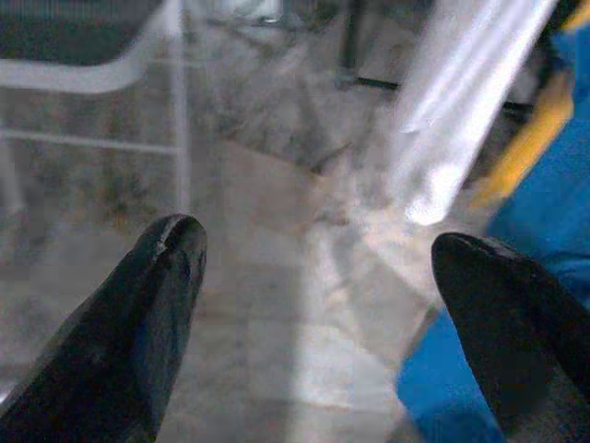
Operator: How much is the distance from the spot at pixel (250, 255) to the spot at pixel (139, 38) in centimeters?
Robot: Approx. 47.4 cm.
Operator: From the camera's point of view, which is nearer: the spot at pixel (503, 160) or the spot at pixel (141, 255)?
Robot: The spot at pixel (141, 255).
Operator: Report the depth value at the spot at pixel (32, 190). I need it in centimeters.
Robot: Approx. 90.4 cm.
Operator: i need the depth for the spot at pixel (297, 116)
I need it in centimeters.
Robot: Approx. 109.2 cm.
Operator: Estimate the distance from the camera to the spot at pixel (139, 38). I need it in centimeters.
Robot: Approx. 59.6 cm.
Operator: Let me know the depth of the spot at pixel (59, 152). I need it in centimeters.
Robot: Approx. 96.8 cm.
